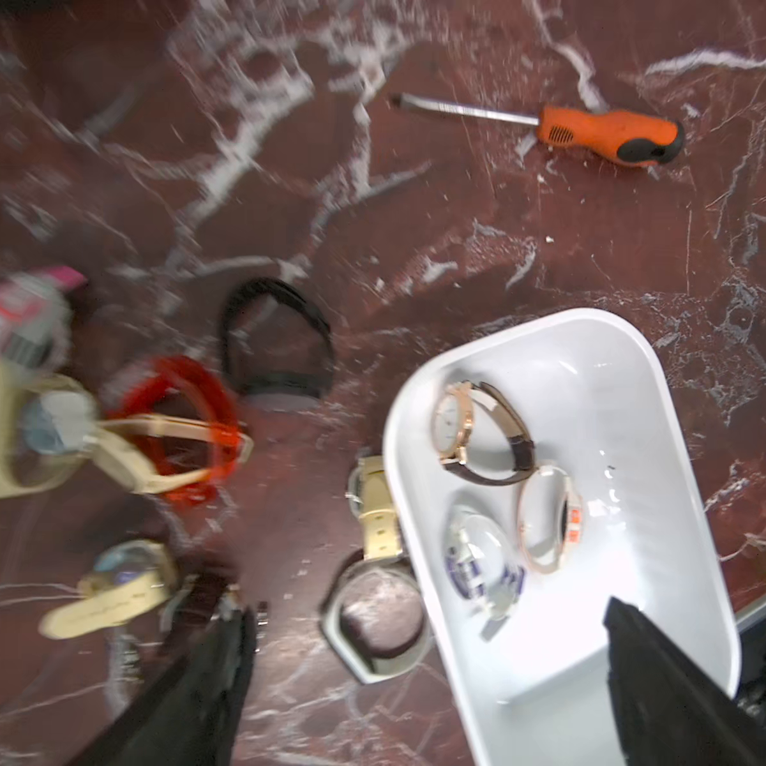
The separation between the fingertips and the orange-handled screwdriver measures 30.9cm.
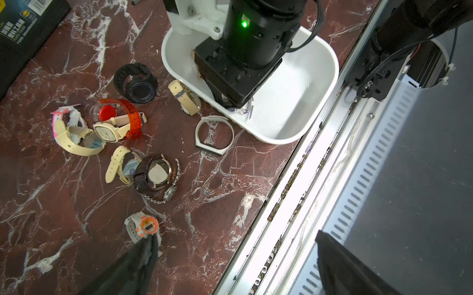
The separation between the fingertips and the cream-strap watch at (115, 166) measures 21.8cm.
